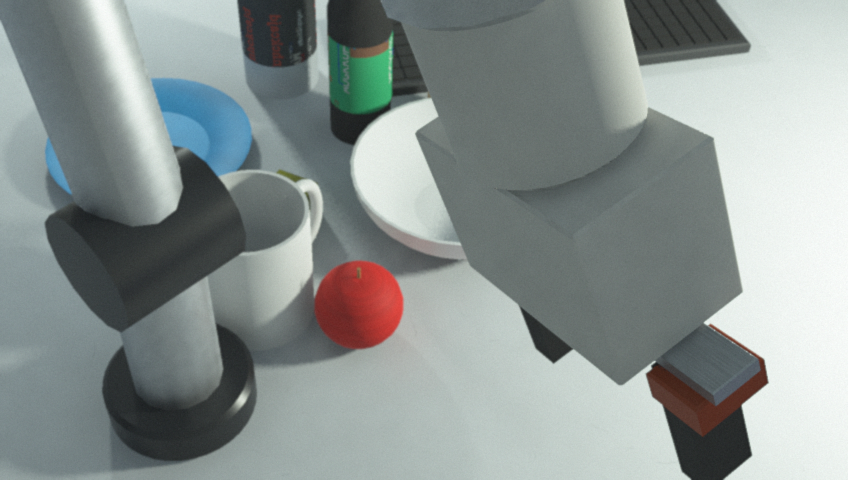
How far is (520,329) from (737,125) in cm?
36.4

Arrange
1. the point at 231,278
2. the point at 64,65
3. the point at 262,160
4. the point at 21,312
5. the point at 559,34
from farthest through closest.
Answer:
the point at 262,160, the point at 21,312, the point at 231,278, the point at 64,65, the point at 559,34

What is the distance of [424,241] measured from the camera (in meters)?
0.835

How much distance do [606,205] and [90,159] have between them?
392mm

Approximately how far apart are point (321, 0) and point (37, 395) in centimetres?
57.9

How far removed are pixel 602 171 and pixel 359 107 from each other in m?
0.697

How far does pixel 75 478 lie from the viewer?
2.400 ft

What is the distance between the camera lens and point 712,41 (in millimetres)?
1113

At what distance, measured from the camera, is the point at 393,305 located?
791 mm

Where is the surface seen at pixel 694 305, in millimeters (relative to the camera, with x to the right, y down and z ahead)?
(80, 19, 301)

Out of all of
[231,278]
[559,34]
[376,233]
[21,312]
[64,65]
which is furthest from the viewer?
[376,233]

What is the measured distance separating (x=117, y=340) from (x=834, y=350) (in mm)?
586

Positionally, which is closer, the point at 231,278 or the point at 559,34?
the point at 559,34

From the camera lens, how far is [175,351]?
687 mm

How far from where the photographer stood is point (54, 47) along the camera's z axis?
53.6 centimetres

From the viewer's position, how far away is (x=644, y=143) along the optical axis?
0.925ft

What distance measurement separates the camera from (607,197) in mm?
270

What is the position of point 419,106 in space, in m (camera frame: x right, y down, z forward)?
(-0.004, -0.126, 0.957)

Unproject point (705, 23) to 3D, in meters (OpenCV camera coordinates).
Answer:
(0.314, -0.241, 1.134)

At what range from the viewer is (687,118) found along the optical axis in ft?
3.424

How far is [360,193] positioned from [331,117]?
0.153 m

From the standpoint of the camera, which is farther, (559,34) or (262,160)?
(262,160)
